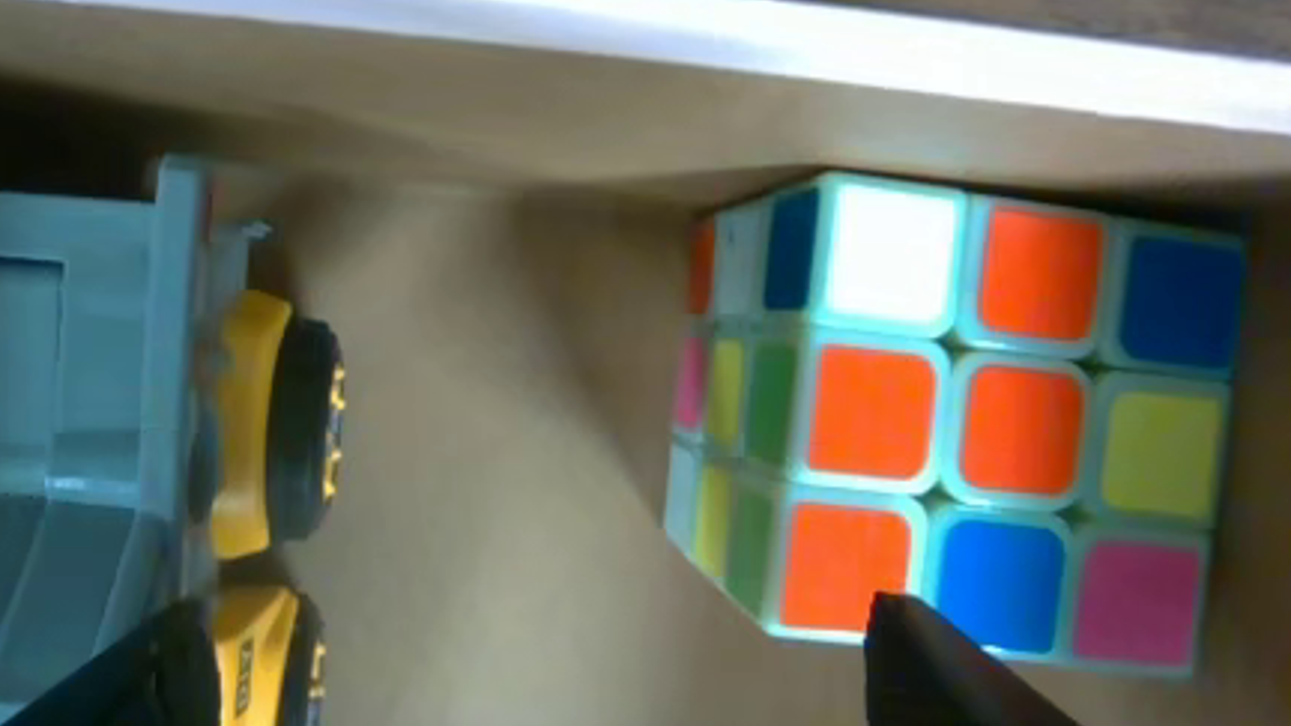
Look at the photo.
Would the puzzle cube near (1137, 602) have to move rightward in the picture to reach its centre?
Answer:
no
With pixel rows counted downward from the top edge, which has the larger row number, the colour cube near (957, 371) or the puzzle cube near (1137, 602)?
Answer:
the puzzle cube
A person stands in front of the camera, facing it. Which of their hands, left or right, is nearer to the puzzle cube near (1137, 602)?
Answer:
left
